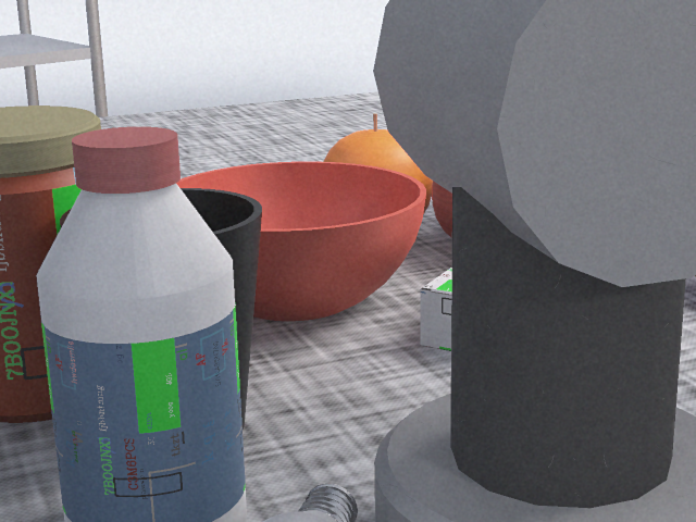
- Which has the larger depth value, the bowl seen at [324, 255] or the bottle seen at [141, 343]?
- The bowl
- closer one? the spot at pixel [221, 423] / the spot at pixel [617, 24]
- The spot at pixel [617, 24]
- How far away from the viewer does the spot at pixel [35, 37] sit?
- 1.855 m
